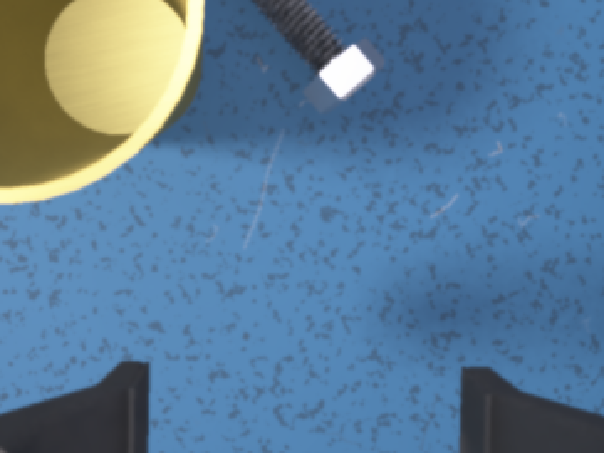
Input: how far away is the spot at pixel (542,312) from the camera in this shot
Output: 0.239 metres.
Input: What's the z-distance of the spot at pixel (334,237) from the camera?
Output: 0.233 metres.
Input: Tell me the distance from the viewpoint to the spot at pixel (507,269).
Output: 0.236 metres.
Input: Checking: how far is the spot at pixel (542,312) from the spot at pixel (428,188)?
Output: 0.062 metres.
